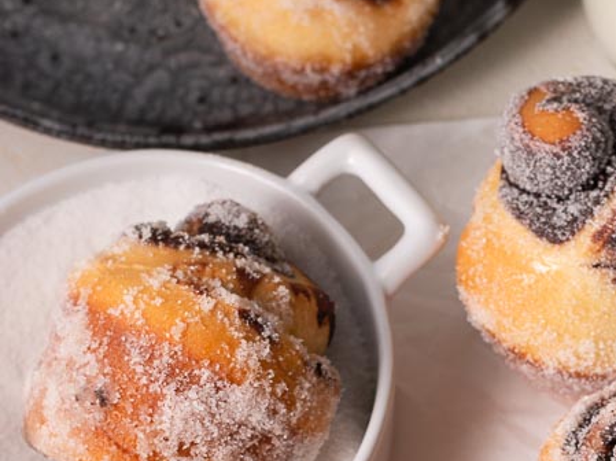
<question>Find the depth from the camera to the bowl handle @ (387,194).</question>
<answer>555 millimeters</answer>
